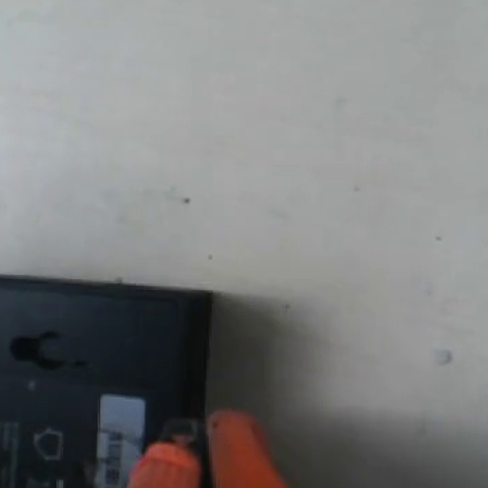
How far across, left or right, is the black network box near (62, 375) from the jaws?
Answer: left by 27mm
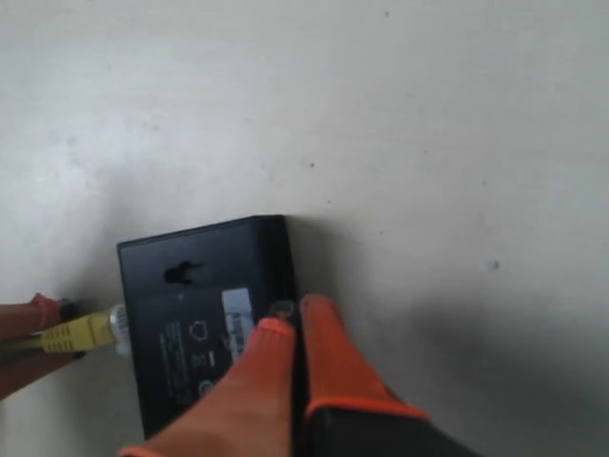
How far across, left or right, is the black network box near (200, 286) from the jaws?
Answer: left by 30mm
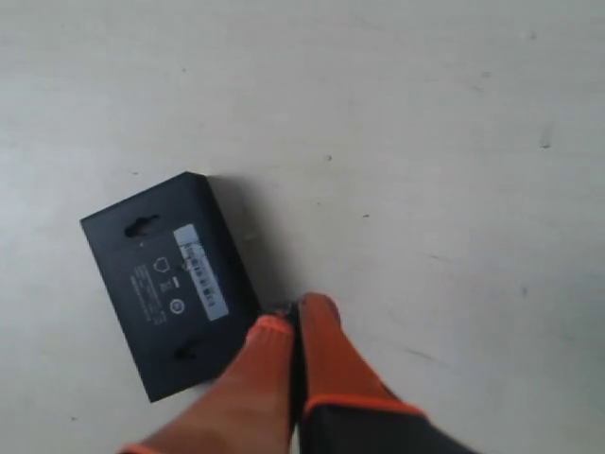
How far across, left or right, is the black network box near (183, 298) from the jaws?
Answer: left by 47mm
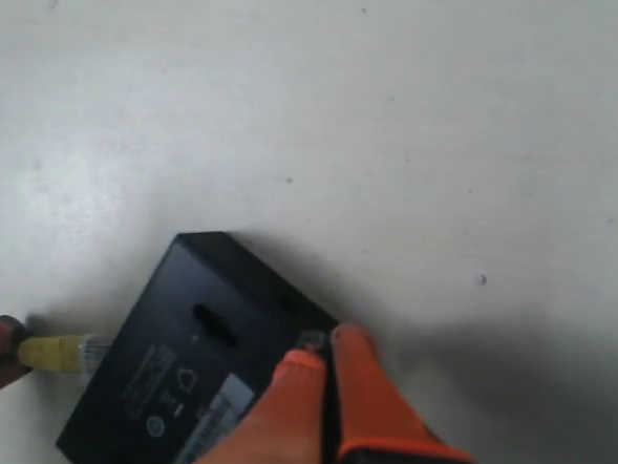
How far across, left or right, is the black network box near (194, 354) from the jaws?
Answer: left by 36mm
